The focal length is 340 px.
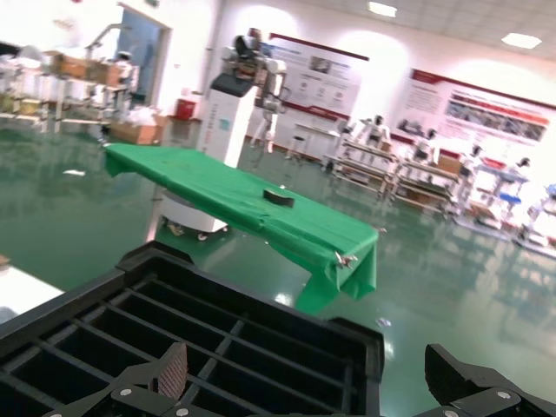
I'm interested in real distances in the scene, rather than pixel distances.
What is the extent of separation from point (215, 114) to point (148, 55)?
207.14 inches

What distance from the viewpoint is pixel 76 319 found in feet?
1.126

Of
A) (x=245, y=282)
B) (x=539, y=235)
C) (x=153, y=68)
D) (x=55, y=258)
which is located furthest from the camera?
(x=153, y=68)

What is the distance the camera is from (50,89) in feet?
14.298

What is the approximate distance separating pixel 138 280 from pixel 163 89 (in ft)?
23.680

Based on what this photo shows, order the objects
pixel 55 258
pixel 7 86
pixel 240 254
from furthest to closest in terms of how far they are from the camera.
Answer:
pixel 7 86 > pixel 240 254 > pixel 55 258

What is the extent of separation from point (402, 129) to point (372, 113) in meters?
0.684

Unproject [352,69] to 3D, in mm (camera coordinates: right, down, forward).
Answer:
(1446, -2828, 6777)

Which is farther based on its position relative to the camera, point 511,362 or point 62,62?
point 62,62

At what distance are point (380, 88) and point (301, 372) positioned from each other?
713.6 cm

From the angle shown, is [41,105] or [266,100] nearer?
[266,100]

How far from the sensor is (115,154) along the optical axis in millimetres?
1447

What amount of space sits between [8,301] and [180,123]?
7.278m

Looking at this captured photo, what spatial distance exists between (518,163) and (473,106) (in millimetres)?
1307

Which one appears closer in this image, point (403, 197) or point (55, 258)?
point (55, 258)

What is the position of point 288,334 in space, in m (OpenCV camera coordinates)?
(0.011, 0.154, 0.425)

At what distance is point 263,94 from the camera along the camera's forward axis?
2.563 m

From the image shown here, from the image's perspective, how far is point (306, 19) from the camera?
22.719 feet

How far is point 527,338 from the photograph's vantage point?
2.651 metres

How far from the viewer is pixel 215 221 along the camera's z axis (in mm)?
2362

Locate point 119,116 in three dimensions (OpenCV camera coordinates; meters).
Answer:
(-2.226, -1.300, 4.691)

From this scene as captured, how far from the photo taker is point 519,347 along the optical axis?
2480 mm

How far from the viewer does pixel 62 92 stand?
4.061 metres
